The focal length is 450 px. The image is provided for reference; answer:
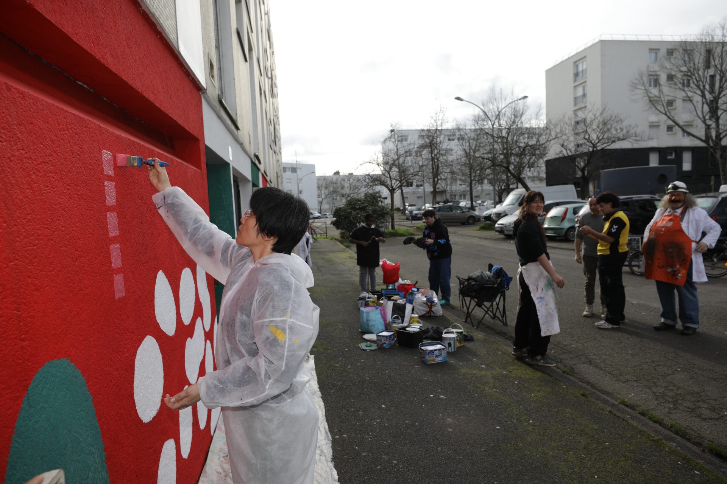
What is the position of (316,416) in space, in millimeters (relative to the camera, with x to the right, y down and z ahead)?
(-213, 794, 2041)

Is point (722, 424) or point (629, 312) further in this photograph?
point (629, 312)

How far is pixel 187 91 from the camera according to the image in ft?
10.7

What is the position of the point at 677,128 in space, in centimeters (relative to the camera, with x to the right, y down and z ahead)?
(2984, -1081, 4256)

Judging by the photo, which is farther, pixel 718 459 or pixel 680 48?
pixel 680 48

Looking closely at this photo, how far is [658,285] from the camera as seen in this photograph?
639cm

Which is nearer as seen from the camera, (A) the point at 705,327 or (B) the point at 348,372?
(B) the point at 348,372

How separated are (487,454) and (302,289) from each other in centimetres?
252

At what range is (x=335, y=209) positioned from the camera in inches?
1004

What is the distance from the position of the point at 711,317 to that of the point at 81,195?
8338 mm

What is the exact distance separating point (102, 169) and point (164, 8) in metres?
1.54

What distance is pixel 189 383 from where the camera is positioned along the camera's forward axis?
280 centimetres

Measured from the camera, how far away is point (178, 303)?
107 inches

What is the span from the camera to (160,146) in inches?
120

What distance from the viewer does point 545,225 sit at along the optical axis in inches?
747

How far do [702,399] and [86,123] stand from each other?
5.32m

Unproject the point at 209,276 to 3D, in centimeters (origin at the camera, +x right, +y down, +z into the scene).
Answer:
(-133, 30, 386)

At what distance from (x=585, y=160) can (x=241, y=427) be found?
37491 millimetres

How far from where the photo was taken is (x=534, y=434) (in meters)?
3.75

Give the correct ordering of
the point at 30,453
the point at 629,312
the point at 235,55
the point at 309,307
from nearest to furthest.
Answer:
the point at 30,453
the point at 309,307
the point at 235,55
the point at 629,312

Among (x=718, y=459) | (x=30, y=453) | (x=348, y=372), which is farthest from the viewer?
(x=348, y=372)

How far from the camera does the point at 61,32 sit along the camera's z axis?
1.42 metres

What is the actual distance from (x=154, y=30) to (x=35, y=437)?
216 centimetres
